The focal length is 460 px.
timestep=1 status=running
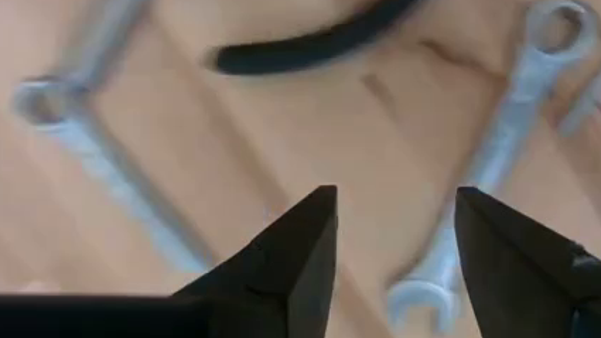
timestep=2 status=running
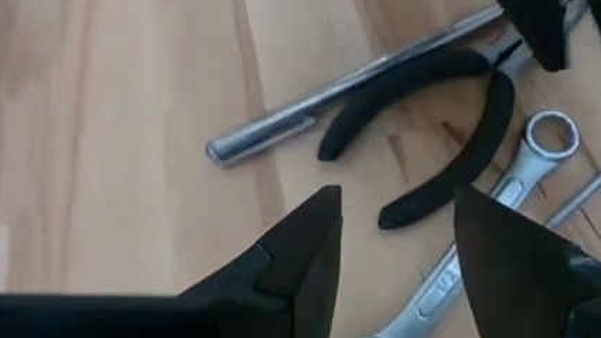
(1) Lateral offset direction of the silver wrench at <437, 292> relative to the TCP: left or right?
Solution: right
